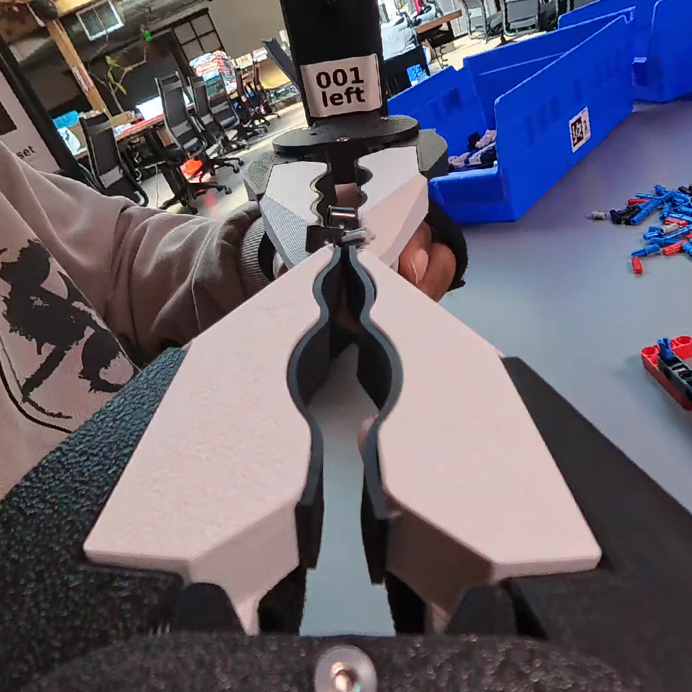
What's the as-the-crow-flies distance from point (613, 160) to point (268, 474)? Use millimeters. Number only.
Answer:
519
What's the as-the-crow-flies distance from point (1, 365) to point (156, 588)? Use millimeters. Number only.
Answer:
272
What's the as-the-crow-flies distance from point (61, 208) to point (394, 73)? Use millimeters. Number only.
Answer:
2581
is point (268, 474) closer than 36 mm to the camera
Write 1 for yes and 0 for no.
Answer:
0
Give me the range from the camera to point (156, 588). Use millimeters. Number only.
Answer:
64
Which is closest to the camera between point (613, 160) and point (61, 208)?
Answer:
point (61, 208)
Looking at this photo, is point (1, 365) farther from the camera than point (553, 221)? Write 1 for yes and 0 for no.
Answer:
0
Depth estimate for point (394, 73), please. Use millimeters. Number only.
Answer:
2603
